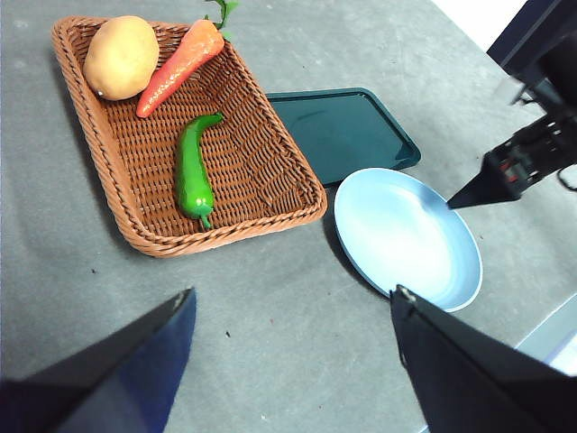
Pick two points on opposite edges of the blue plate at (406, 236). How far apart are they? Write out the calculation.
Real size ≈ 19.6 cm
Opposite edges: (344, 179), (469, 304)
Size in pixels = √((469 - 344)² + (304 - 179)²) = 177 px
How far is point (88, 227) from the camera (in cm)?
36.3
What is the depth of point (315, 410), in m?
0.346
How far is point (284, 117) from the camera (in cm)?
55.6
